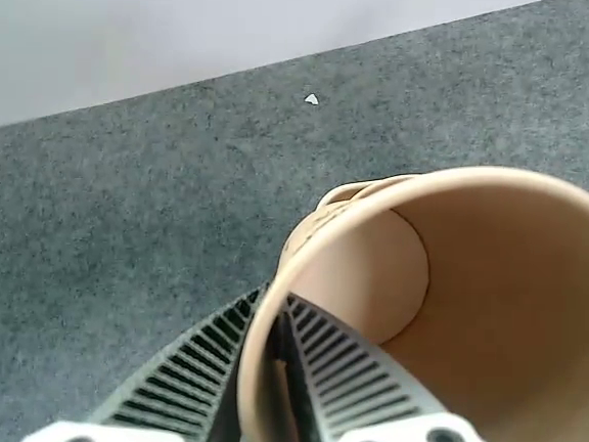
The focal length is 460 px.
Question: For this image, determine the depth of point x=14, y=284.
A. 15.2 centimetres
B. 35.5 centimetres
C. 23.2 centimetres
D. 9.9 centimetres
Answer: B

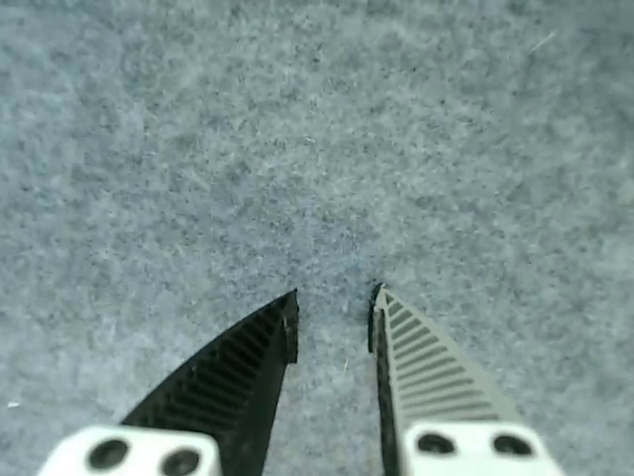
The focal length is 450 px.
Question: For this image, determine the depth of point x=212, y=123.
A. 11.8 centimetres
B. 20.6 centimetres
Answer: A

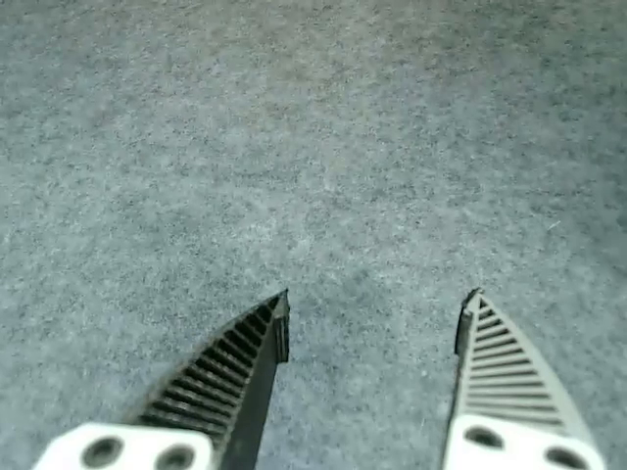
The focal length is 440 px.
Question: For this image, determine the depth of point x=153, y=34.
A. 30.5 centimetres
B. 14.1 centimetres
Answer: A

